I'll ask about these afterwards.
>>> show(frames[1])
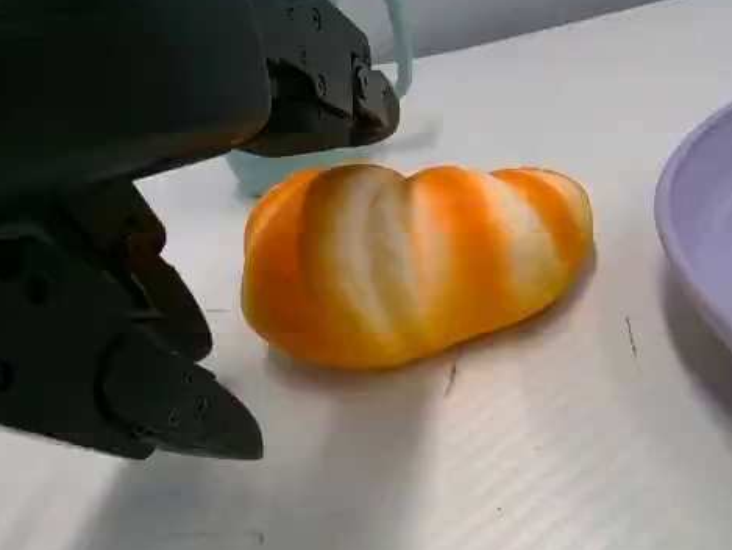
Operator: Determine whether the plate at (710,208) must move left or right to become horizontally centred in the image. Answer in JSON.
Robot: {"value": "left"}
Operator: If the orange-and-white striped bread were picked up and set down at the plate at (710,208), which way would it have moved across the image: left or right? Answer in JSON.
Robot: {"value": "right"}
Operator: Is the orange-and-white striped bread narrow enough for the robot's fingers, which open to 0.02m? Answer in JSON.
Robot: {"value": false}
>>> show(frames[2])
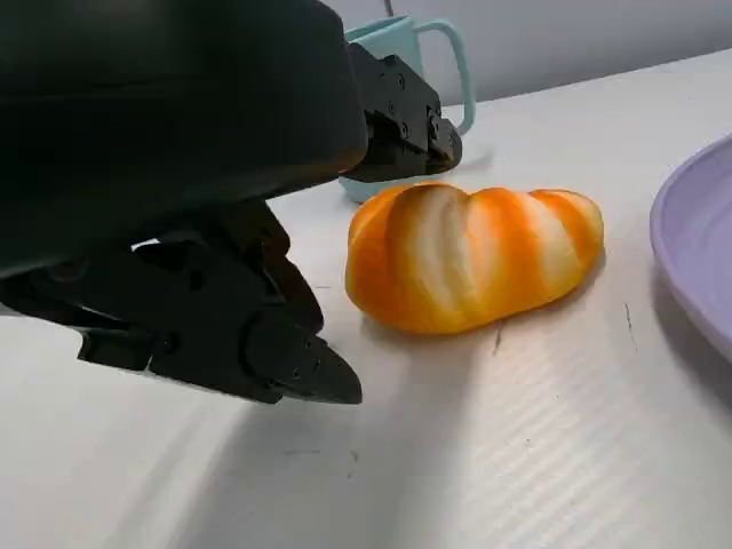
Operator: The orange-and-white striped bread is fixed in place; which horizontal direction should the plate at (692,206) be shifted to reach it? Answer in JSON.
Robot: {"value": "left"}
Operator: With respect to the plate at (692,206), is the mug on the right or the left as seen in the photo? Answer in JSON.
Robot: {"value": "left"}
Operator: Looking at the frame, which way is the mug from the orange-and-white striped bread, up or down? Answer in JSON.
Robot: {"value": "up"}
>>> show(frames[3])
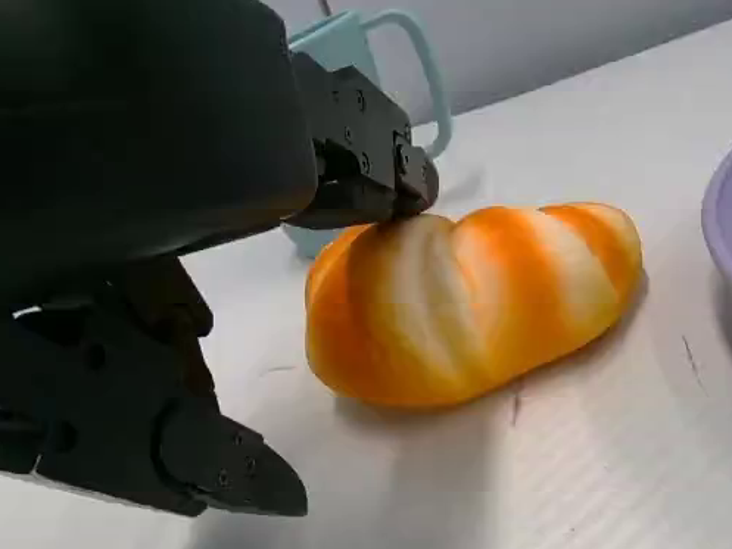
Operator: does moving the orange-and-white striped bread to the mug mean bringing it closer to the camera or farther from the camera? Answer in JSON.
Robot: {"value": "farther"}
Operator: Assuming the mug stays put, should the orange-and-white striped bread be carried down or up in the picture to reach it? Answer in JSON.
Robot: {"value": "up"}
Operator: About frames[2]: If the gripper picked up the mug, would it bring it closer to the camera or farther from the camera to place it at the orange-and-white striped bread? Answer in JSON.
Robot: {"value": "closer"}
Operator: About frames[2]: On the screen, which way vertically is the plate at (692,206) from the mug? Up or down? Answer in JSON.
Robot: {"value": "down"}
